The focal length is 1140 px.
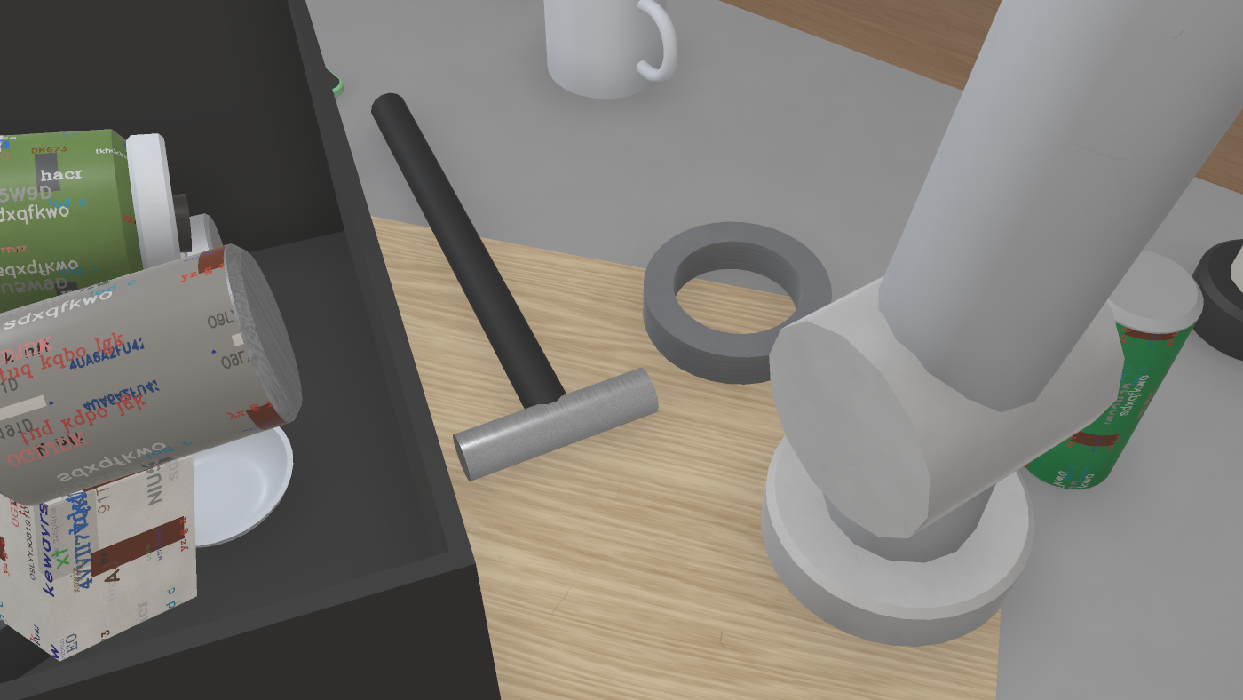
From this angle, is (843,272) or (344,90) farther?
(344,90)

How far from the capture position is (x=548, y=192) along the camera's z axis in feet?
2.503

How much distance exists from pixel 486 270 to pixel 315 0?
0.370 meters

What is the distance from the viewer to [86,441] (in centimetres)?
41.3

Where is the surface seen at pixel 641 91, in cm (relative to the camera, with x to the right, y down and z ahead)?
(1.5, -19.0, 83.5)

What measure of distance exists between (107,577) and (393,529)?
0.480 feet

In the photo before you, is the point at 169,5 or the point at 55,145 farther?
the point at 169,5

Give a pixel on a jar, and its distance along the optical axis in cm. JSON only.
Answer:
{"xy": [81, 211], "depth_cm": 44.9}

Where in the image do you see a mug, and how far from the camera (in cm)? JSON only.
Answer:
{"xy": [609, 45], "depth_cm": 79.6}

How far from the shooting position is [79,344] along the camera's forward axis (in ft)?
1.343

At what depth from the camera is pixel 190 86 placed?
62.3cm

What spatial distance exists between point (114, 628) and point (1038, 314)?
397 millimetres

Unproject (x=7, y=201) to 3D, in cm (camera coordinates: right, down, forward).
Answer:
(-23.8, -5.8, 44.0)

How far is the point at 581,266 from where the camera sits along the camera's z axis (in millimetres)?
716

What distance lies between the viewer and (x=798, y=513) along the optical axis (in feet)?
1.824

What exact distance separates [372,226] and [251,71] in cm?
26.1

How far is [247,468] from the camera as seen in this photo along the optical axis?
0.606m

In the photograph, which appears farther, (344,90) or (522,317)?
(344,90)

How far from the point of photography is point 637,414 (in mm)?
622
